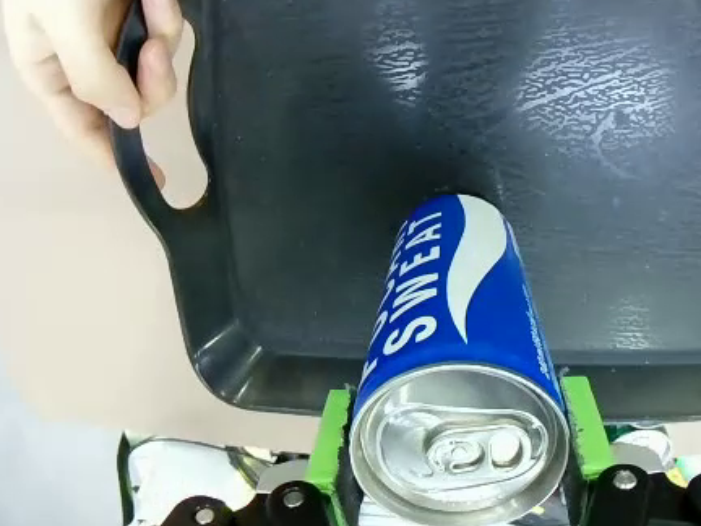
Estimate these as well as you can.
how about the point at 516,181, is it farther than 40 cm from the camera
No.
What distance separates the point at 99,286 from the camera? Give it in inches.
It's about 22.1 in away.
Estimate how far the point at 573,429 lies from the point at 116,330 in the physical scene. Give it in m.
My estimate is 0.553 m.
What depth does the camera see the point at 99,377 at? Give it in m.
Looks like 0.620 m.
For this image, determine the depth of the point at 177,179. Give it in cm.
That's 49.3 cm.
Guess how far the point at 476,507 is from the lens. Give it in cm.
It's 12.5 cm away.
